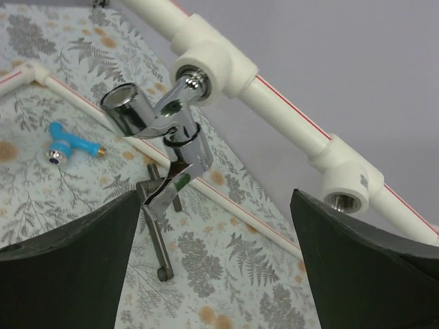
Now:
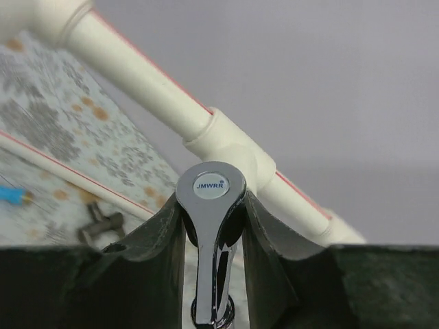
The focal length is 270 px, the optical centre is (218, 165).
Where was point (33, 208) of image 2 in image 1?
[106, 161]
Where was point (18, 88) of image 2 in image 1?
[108, 74]
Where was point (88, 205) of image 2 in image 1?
[149, 167]
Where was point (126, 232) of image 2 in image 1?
[179, 195]
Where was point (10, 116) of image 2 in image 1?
[99, 94]
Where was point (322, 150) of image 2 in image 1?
[384, 125]
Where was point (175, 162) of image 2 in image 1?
[234, 144]
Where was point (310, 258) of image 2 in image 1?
on the gripper
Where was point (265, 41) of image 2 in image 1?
[317, 12]
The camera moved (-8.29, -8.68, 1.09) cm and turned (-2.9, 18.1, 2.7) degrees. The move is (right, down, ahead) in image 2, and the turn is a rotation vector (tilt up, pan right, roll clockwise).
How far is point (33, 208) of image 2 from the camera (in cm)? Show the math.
In image 1: (106, 161)
Lens distortion: small
Corrected for the turn = (106, 161) rotated by (2.9, -18.1, -2.7) degrees = (-14, 154)
Shift in y = 154 − 208 = -54 px
Pixels from centre = 154 − 165 = -11 px
Depth = (focal length × move down − pixels from centre × move ahead) ÷ shift = (270 × (-8.68) − (-11) × 1.09) ÷ (-54) = (-2343.6 − (-11.99)) ÷ (-54) = -2331.61 ÷ (-54) = 43.2 cm
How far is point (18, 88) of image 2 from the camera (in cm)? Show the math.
In image 1: (108, 74)
Lens distortion: small
Corrected for the turn = (108, 74) rotated by (2.9, -18.1, -2.7) degrees = (-21, 45)
Shift in y = 45 − 88 = -43 px
Pixels from centre = 45 − 165 = -120 px
Depth = (focal length × move down − pixels from centre × move ahead) ÷ shift = (270 × (-8.68) − (-120) × 1.09) ÷ (-43) = (-2343.6 − (-130.8)) ÷ (-43) = -2212.8 ÷ (-43) = 51.5 cm
